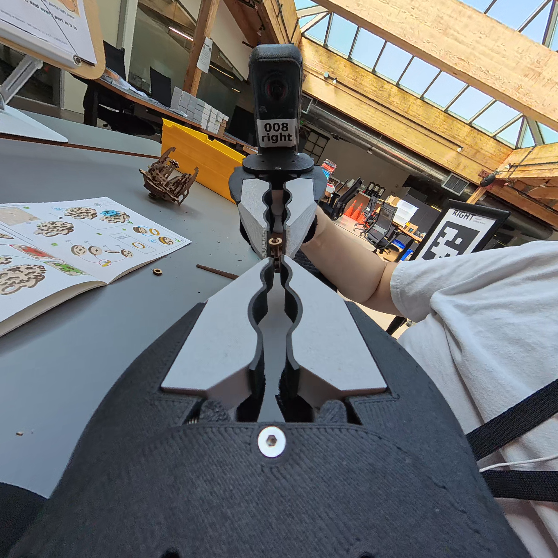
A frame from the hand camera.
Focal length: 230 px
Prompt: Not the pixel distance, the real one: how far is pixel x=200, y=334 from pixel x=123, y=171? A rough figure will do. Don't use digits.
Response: fifty-three centimetres

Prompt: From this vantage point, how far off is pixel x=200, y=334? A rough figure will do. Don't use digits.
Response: eight centimetres

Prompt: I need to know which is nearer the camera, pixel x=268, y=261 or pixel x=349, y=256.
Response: pixel x=268, y=261

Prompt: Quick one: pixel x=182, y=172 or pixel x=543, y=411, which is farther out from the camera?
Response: pixel x=182, y=172

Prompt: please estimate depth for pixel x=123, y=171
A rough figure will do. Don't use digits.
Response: forty-seven centimetres

